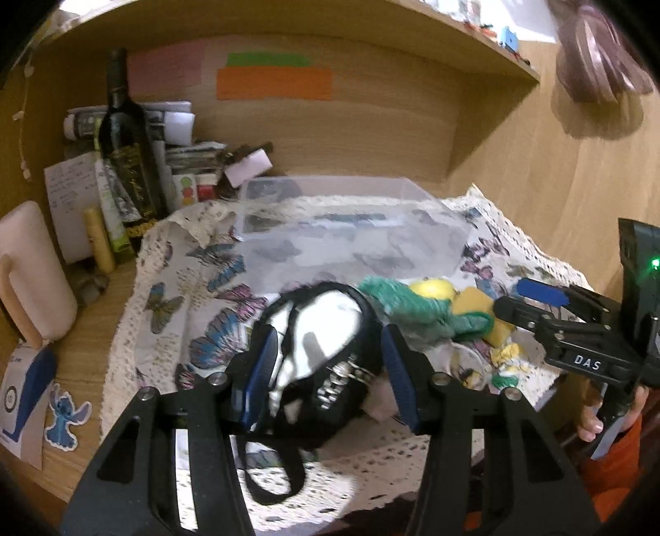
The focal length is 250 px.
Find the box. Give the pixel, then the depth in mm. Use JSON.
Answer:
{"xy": [350, 236], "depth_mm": 234}

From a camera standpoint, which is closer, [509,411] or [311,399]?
[509,411]

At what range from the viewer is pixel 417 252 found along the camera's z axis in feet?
0.89

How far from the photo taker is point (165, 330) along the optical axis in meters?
0.19

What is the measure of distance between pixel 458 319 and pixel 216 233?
1.012 ft

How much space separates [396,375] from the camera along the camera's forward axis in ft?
0.28

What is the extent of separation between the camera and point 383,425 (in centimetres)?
14.9

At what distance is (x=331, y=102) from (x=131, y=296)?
0.45m

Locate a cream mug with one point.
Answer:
(29,281)

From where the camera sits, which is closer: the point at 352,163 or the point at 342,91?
the point at 342,91

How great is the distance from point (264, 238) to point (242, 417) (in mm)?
168

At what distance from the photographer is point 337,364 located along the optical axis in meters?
0.12

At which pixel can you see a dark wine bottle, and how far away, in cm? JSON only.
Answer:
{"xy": [127, 143], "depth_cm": 19.0}

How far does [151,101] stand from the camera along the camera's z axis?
289mm

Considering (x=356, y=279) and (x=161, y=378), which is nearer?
(x=161, y=378)

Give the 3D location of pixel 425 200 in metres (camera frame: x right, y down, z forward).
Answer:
(0.139, -0.096, 0.342)

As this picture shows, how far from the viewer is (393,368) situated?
92mm

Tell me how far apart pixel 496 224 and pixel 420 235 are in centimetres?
31.1

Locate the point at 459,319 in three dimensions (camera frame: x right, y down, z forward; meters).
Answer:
(0.103, 0.042, 0.179)

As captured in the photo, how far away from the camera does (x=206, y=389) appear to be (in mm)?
65
